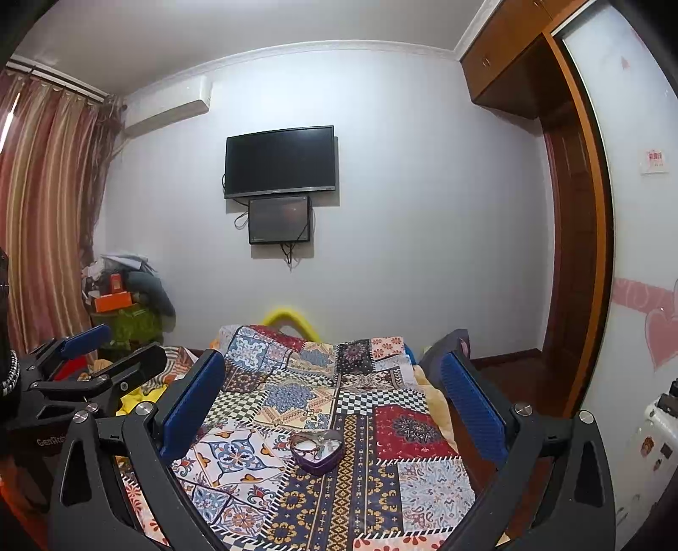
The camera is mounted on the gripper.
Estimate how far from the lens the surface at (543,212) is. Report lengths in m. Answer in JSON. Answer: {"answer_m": 1.534}
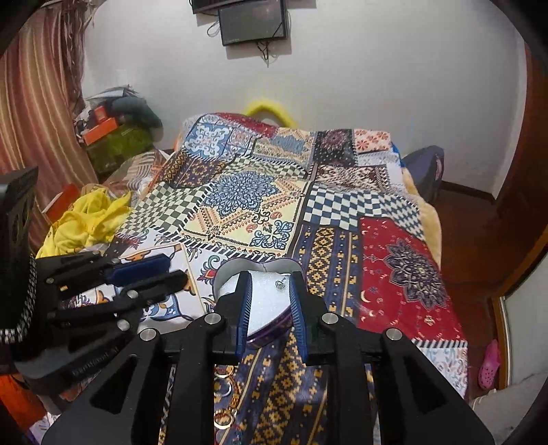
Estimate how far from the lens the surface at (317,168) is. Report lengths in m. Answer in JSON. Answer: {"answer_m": 0.582}
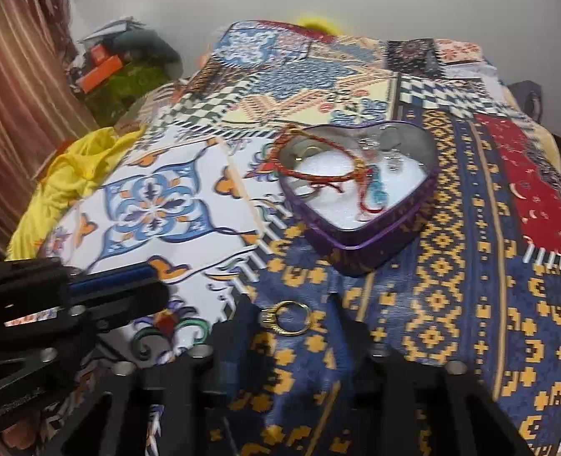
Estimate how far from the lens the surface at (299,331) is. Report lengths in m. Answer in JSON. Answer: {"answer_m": 0.115}
